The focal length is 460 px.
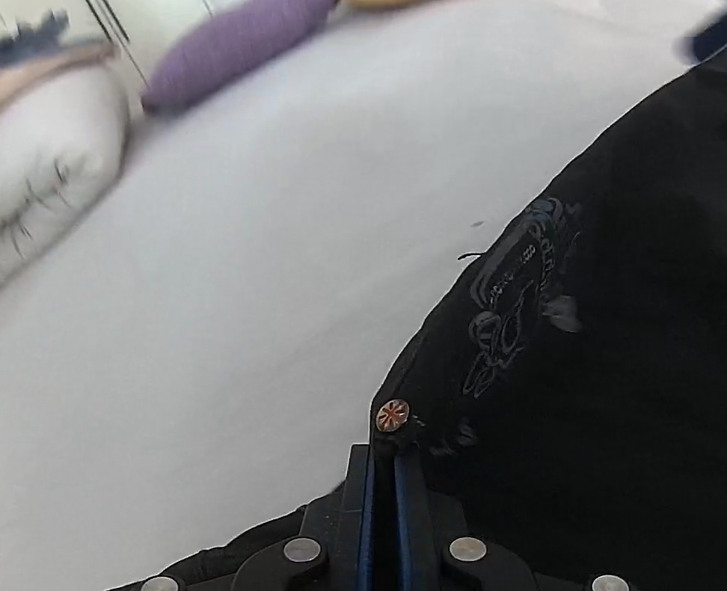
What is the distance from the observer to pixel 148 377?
0.307m

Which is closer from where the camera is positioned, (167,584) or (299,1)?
(167,584)

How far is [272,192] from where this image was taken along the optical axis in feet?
1.368

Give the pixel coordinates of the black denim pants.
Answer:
(695, 381)

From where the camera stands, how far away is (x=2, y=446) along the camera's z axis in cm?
33.4

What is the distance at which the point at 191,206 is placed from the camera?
1.552 feet

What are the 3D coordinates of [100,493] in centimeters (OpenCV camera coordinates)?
(-17.6, 12.4, 25.1)

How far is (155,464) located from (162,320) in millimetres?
131

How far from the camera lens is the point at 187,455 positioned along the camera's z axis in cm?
24.7

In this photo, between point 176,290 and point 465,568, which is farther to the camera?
point 176,290

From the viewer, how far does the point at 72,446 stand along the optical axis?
29.3 centimetres

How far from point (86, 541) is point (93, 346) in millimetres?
187

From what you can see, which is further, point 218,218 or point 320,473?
point 218,218

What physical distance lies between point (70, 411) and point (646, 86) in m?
0.577

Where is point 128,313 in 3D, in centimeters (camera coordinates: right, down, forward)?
(-20.9, 1.2, 37.7)

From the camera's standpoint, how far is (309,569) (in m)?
0.068

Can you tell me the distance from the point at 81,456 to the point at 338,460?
210 millimetres

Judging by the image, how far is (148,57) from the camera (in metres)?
2.017
